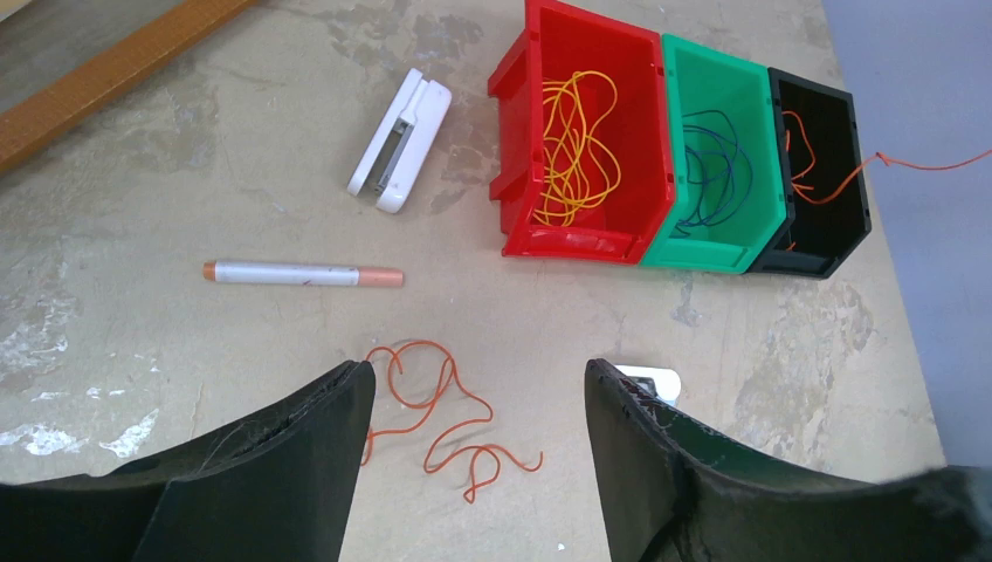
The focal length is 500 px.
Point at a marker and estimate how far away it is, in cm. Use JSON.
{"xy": [303, 275], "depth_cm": 32.6}
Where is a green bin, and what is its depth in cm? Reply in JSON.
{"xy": [702, 251], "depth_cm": 42.4}
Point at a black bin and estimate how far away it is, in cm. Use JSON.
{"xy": [860, 176], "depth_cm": 48.0}
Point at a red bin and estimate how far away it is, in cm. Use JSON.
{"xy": [516, 141], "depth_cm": 36.9}
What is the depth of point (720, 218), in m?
0.475
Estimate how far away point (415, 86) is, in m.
0.360
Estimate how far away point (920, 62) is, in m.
0.591
